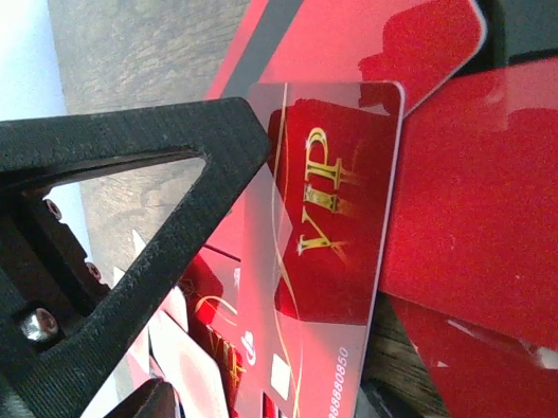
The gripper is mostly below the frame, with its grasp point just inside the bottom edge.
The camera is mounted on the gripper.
Input: If you want to line up with the red VIP card located at [334, 233], is it a left or a right move?
Output: right
Input: Along the approach direction, how far is the red VIP card located at [334, 233] past the fingertips in cm? Digits only.
Output: 1.2
Input: In its own camera frame, must the tool tip rise or drop to point straight at the red VIP card located at [334, 233]?
Output: up
